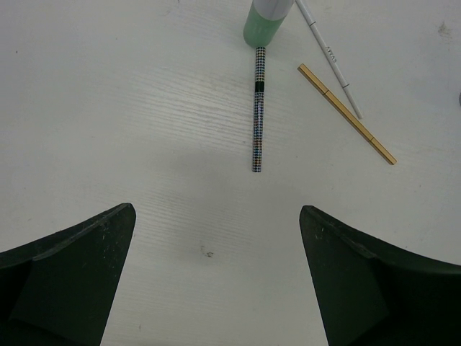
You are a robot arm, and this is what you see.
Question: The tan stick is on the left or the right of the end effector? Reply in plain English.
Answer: To bring the tool in line with the tan stick, nudge it right.

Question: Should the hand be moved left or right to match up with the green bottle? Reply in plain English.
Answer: To bring the tool in line with the green bottle, nudge it right.

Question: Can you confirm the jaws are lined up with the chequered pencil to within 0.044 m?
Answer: nope

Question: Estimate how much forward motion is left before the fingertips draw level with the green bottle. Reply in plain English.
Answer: The remaining forward travel before the fingers are even with the green bottle is 0.159 m.

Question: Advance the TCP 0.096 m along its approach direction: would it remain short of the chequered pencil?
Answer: yep

